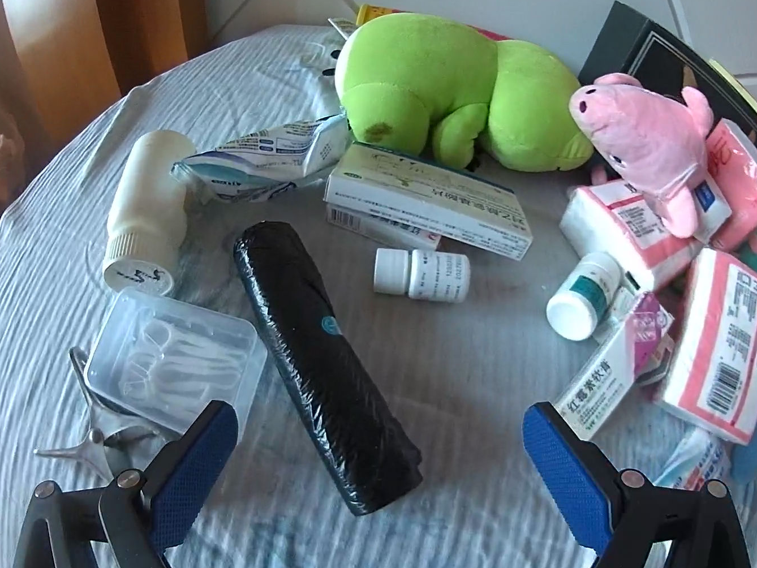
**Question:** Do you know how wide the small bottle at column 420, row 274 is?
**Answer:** The real width of the small bottle at column 420, row 274 is roughly 26mm.

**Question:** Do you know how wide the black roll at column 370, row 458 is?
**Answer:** The real width of the black roll at column 370, row 458 is roughly 34mm.

